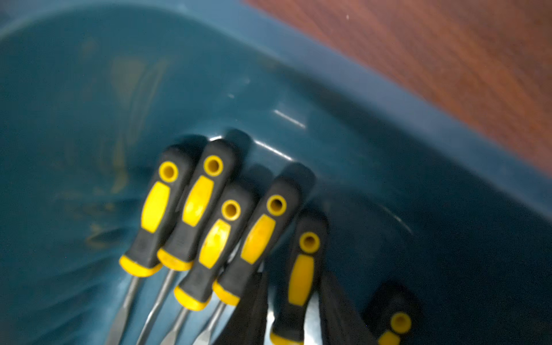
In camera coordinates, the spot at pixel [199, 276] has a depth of 88 millimetres.
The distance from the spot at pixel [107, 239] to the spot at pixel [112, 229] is 5 millimetres.
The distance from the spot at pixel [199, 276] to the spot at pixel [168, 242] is 21 millimetres.
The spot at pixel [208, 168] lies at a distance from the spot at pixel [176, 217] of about 29 millimetres.
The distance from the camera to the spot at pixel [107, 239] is 93 millimetres.
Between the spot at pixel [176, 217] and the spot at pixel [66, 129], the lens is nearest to the spot at pixel [66, 129].
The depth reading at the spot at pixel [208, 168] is 87 millimetres.
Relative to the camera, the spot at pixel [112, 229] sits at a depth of 92 millimetres.
